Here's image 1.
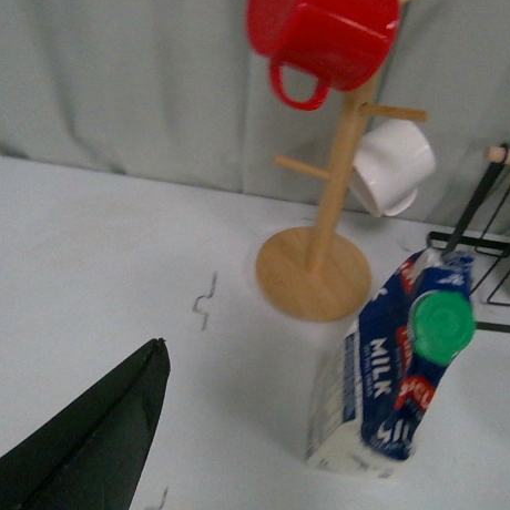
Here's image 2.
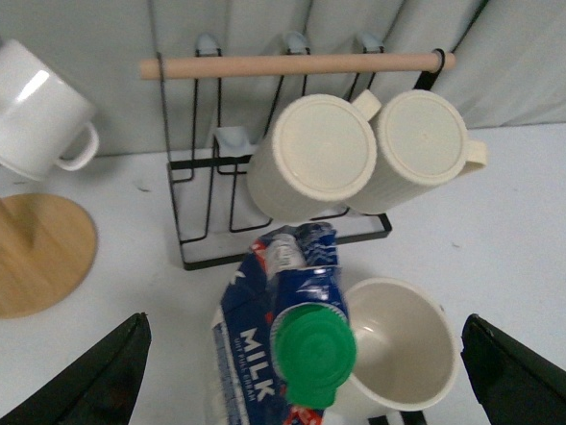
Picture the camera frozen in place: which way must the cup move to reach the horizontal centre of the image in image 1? left
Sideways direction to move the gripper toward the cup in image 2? left
